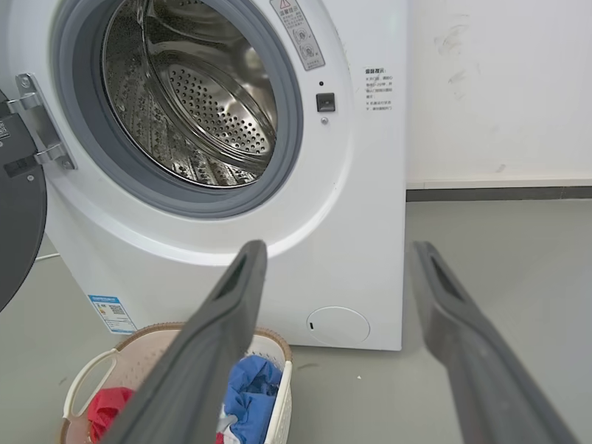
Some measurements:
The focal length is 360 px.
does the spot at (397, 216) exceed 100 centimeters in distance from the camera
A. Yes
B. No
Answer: B
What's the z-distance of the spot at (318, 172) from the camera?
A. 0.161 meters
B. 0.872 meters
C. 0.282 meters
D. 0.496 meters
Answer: D
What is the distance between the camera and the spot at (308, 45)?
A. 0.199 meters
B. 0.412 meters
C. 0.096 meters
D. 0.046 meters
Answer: B
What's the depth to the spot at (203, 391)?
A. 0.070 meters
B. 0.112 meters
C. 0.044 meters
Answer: A
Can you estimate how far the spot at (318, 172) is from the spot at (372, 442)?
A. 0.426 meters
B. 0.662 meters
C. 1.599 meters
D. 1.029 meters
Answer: A
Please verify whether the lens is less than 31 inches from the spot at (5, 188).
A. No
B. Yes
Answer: B
